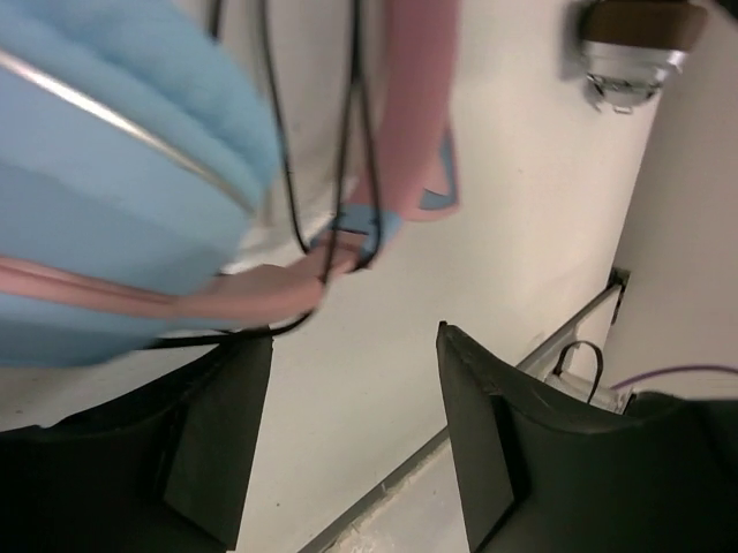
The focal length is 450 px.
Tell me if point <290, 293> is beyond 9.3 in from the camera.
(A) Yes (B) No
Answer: (B) No
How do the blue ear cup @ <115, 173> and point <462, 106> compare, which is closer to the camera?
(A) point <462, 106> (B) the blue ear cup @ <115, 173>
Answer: (B) the blue ear cup @ <115, 173>
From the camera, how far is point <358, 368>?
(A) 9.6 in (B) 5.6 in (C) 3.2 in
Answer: (A) 9.6 in
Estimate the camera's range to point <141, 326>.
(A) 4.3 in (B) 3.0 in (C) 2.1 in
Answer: (B) 3.0 in
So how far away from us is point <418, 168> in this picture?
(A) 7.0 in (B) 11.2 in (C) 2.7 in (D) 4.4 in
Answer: (A) 7.0 in
